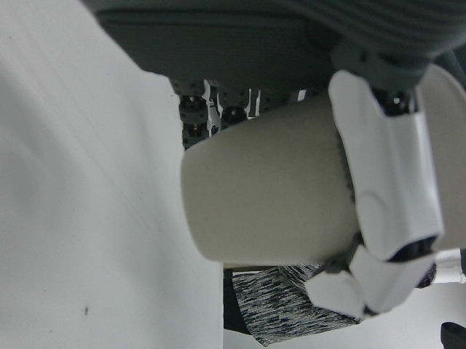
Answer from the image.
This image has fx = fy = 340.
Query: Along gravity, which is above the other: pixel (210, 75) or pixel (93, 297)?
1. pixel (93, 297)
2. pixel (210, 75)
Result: 2.
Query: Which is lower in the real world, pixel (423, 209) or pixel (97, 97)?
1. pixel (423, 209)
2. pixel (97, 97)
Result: 2.
